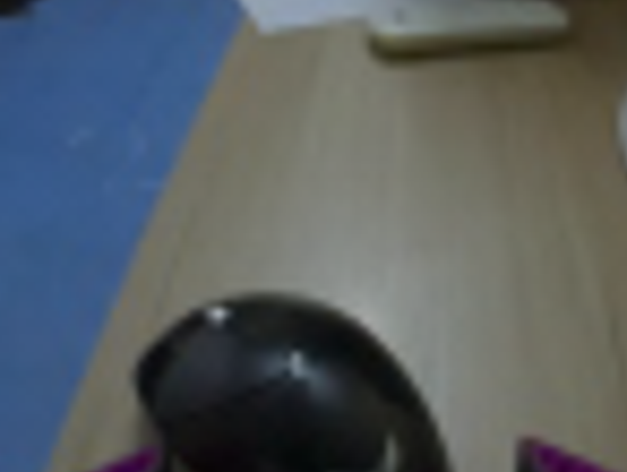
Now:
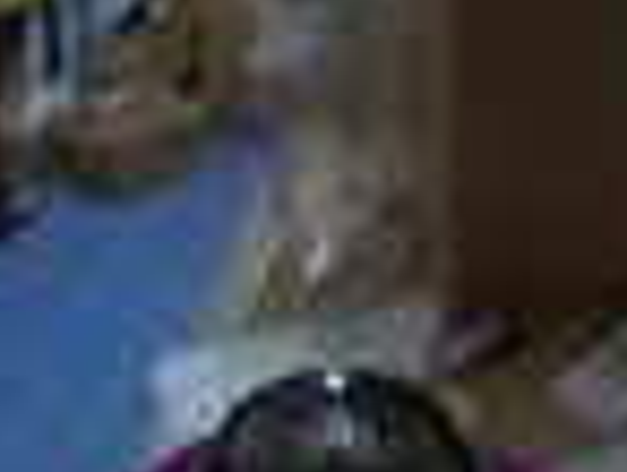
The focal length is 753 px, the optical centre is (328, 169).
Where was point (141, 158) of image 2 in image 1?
out of view
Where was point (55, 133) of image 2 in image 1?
out of view
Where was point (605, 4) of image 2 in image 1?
out of view
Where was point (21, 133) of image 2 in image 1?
out of view
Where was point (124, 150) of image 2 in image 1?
out of view
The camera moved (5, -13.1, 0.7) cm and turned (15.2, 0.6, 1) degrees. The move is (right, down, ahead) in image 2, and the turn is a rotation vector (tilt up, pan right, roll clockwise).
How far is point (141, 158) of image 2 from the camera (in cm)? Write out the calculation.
In image 1: out of view, so can't triangulate
Depth by eye ~ 267.6 cm
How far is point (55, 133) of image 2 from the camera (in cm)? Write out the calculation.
In image 1: out of view, so can't triangulate
Depth by eye ~ 271.8 cm
